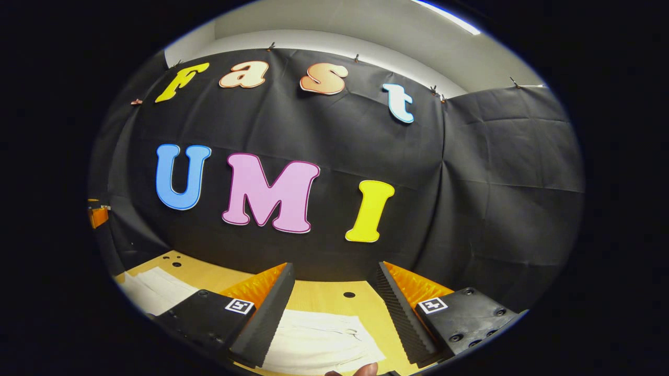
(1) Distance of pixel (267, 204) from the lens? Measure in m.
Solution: Around 0.736 m.
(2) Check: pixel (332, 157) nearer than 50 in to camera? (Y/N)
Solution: Y.
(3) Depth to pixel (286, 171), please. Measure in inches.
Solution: Around 30.0 in.
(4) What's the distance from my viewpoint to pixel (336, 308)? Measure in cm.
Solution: Around 54.3 cm.
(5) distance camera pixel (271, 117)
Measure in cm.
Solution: Around 74.4 cm.
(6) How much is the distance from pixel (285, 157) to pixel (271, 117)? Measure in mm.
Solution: Around 262 mm.
